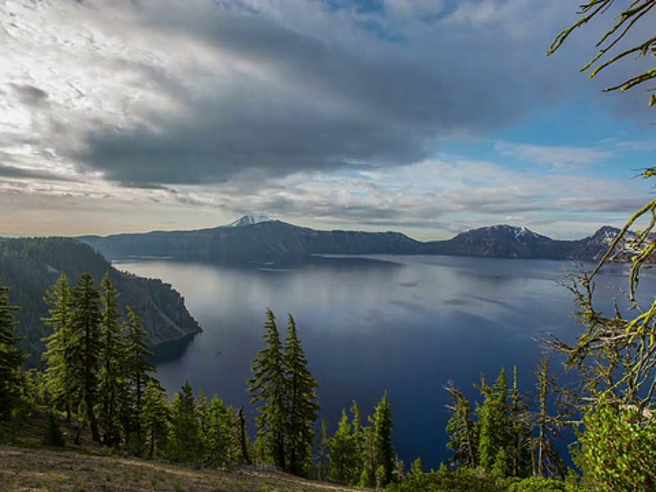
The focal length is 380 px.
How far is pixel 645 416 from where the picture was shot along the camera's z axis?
5628mm

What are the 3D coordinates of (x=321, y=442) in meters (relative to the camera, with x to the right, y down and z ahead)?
(-1.15, 33.17, 64.44)

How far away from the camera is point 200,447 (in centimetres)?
3252

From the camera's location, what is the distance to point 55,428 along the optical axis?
72.5ft

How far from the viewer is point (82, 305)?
28253 millimetres

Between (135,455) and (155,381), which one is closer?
(135,455)

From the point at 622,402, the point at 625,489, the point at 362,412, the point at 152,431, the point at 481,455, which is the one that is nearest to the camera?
the point at 625,489

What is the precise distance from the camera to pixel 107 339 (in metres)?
29.1

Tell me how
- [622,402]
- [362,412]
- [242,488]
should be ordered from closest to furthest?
[622,402] → [242,488] → [362,412]

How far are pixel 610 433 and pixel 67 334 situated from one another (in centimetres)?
3422

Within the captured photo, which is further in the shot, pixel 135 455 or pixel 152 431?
pixel 152 431

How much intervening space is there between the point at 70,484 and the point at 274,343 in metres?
19.6

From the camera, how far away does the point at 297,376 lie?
3237cm

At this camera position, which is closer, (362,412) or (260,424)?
(260,424)

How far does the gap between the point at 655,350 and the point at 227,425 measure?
47780 millimetres

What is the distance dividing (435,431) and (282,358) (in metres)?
56.5

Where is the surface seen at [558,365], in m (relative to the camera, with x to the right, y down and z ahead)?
(44.45, 23.12, 74.59)

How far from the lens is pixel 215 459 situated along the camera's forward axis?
25.2 metres

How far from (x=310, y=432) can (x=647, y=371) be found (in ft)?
106

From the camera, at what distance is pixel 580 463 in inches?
249

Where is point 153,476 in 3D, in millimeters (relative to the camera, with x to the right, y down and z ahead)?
(-7740, 10183, 16700)

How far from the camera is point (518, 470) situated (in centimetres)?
3981

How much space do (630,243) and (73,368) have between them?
34.4m
